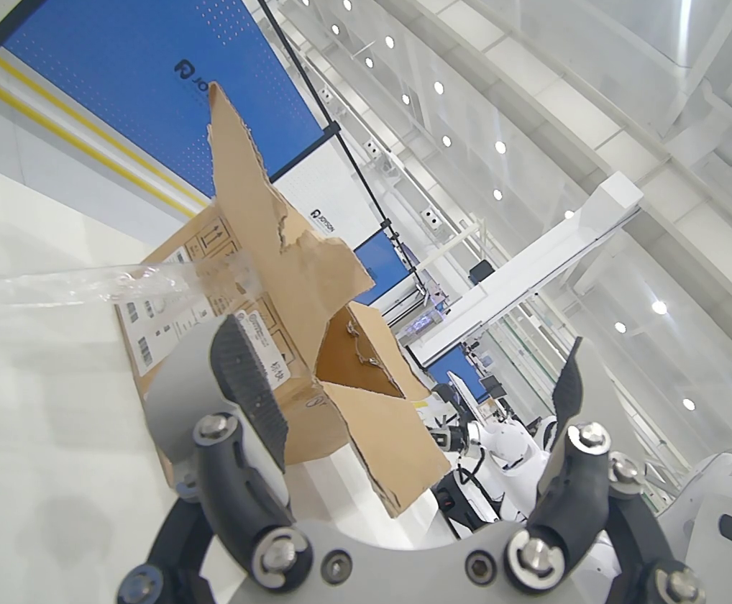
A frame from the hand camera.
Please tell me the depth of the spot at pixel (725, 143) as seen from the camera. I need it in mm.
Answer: 3421 millimetres.
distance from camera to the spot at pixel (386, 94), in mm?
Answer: 7695 millimetres.
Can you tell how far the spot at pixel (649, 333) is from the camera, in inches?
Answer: 205.5 inches.
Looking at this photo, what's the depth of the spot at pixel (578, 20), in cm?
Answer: 417.9 centimetres.
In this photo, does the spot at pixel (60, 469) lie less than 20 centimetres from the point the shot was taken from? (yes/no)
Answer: No.
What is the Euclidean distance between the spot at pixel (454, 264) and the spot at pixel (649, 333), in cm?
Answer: 365.3 centimetres.
